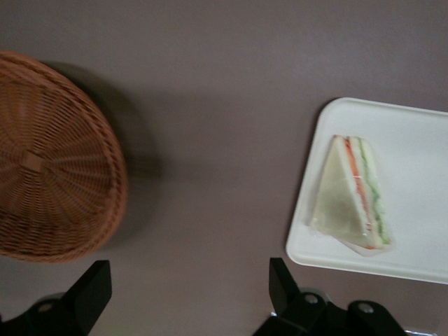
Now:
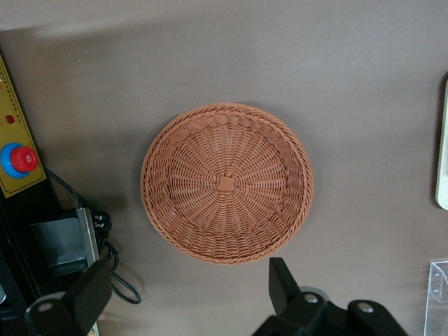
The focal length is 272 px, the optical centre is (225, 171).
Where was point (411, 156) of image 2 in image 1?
[268, 191]
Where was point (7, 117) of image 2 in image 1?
out of view
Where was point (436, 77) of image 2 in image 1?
[312, 105]
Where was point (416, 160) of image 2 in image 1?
[272, 197]
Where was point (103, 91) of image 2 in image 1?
out of view
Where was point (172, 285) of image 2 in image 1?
out of view
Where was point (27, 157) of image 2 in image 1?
out of view
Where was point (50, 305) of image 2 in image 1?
on the gripper
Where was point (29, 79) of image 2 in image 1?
out of view
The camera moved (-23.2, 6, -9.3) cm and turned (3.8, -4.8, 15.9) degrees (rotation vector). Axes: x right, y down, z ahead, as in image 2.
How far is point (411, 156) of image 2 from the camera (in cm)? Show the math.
In image 1: (268, 191)
Lens distortion: small
Without the rotation = (268, 191) rotated by (-3.8, 4.8, -15.9) degrees = (298, 193)
Shift in x = 298 - 411 = -113 px
Pixels from centre = 298 - 225 = 73 px
Depth = (focal length * move right - pixels from centre * move ahead) / shift = (272 * (-23.2) - 73 * (-9.3)) / (-113) = (-6310.4 - (-678.9)) / (-113) = -5631.5 / (-113) = 49.8 cm
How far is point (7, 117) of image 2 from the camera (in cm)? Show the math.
In image 1: out of view, so can't triangulate
Depth by eye ~ 43.5 cm
